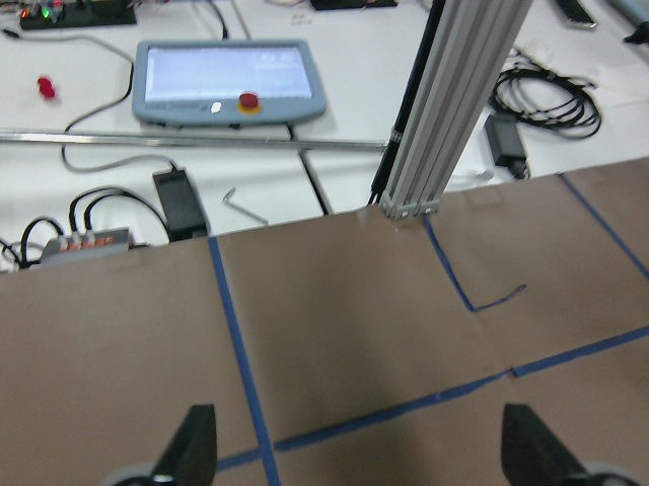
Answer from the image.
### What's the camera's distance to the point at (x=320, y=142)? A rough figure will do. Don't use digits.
seventy-one centimetres

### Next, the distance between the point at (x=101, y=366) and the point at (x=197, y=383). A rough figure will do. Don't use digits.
nine centimetres

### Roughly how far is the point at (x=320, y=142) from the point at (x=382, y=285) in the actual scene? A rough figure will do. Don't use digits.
twenty-nine centimetres

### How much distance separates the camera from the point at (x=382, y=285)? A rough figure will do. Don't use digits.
fifty-one centimetres

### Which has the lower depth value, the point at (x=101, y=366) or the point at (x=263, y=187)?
the point at (x=101, y=366)

